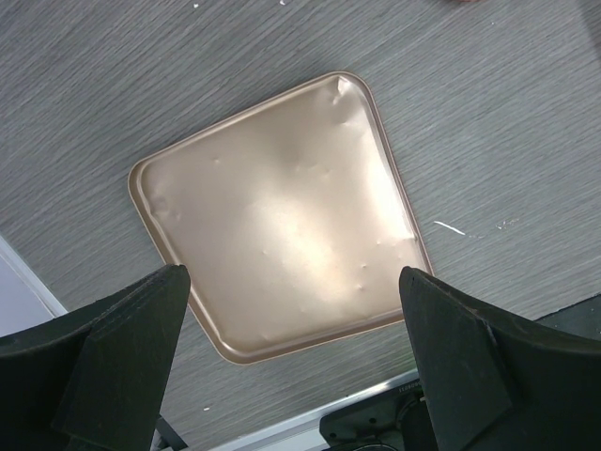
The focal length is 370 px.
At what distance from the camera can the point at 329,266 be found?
28.4 centimetres

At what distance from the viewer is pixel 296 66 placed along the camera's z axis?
0.785 feet

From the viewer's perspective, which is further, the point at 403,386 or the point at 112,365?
the point at 403,386

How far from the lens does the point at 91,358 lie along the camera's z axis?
80 mm

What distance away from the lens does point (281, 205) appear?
27.1cm

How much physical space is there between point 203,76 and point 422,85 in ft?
0.474

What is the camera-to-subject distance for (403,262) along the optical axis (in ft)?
0.906

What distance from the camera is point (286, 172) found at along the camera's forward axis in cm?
26.2

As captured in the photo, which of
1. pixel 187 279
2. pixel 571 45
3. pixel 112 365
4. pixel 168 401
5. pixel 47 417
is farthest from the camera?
pixel 168 401

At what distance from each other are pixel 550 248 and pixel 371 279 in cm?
12.9

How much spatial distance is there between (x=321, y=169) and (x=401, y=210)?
64 millimetres

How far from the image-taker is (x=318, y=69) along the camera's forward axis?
238 millimetres

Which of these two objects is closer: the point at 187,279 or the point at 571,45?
the point at 187,279

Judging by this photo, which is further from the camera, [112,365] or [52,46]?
[52,46]

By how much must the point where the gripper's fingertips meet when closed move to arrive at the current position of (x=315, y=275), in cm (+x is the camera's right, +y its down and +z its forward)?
(1.5, 1.9, 13.8)

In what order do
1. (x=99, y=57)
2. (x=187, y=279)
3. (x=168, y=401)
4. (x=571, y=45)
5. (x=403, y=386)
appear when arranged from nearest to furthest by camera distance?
1. (x=187, y=279)
2. (x=571, y=45)
3. (x=99, y=57)
4. (x=403, y=386)
5. (x=168, y=401)

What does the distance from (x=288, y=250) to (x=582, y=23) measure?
0.762 ft

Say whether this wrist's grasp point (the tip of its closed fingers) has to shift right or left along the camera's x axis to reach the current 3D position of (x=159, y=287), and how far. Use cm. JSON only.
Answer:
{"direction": "left", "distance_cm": 4.2}

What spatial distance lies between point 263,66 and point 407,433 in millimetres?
292

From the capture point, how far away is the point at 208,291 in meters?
0.302

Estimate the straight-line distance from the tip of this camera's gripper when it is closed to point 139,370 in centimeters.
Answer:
6.6

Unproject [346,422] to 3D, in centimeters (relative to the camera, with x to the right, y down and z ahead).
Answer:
(4.0, 17.6, 33.1)

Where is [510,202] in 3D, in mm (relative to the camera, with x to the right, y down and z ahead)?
(145, -17, 253)

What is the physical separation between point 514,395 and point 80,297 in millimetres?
343

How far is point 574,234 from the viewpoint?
25.6 cm

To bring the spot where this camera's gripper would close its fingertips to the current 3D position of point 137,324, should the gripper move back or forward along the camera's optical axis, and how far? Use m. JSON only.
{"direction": "back", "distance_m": 0.047}

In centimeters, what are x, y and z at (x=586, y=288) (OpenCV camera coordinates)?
(21.0, 4.5, 26.8)
